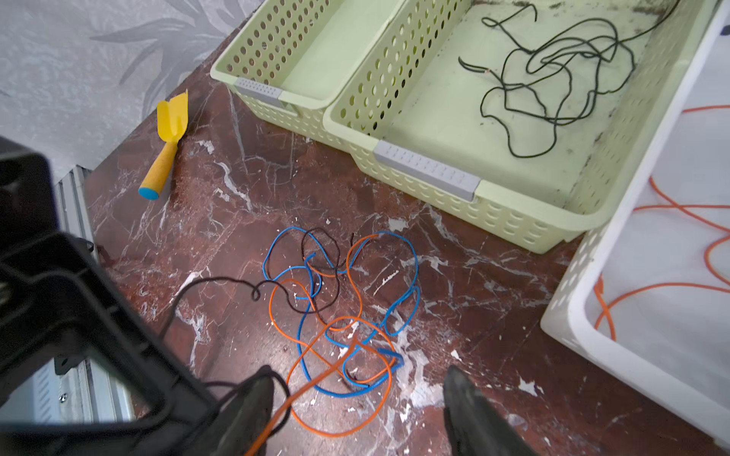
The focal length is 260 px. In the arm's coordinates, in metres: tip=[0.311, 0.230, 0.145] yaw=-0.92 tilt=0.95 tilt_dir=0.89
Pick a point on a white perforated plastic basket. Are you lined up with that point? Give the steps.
White perforated plastic basket: at (660, 358)
Spot straight below the gripper: (409, 368)
Gap right in the image ≈ 0.162 m
Gap up in the image ≈ 0.008 m
Image right, in the arm's axes = (cos(yaw), sin(yaw)) = (cos(-0.92), sin(-0.92)) = (0.606, -0.796)
Image up, in the arm's axes = (-sin(yaw), cos(yaw)) = (0.796, 0.606)
Move = gap right × image right + gap up × image up = 0.162 × (0.606, -0.796) + 0.008 × (0.796, 0.606) = (0.105, -0.124) m
Goal = tip + move = (0.311, 0.230) + (0.105, -0.124) = (0.416, 0.106) m
Length of the move = √(0.105² + (-0.124)²) = 0.162 m
Lined up (within 0.02 m)? 0.162 ≥ 0.02, so no
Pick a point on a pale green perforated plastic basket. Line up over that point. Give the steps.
Pale green perforated plastic basket: at (407, 103)
Spot straight below the gripper: (409, 368)
Gap right in the image ≈ 0.019 m
Gap up in the image ≈ 0.266 m
Image right, in the arm's axes = (cos(yaw), sin(yaw)) = (cos(-0.92), sin(-0.92)) = (0.606, -0.796)
Image up, in the arm's axes = (-sin(yaw), cos(yaw)) = (0.796, 0.606)
Move = gap right × image right + gap up × image up = 0.019 × (0.606, -0.796) + 0.266 × (0.796, 0.606) = (0.223, 0.146) m
Goal = tip + move = (0.311, 0.230) + (0.223, 0.146) = (0.534, 0.376) m
Length of the move = √(0.223² + 0.146²) = 0.267 m
Lined up already (within 0.02 m)? 0.267 ≥ 0.02, so no
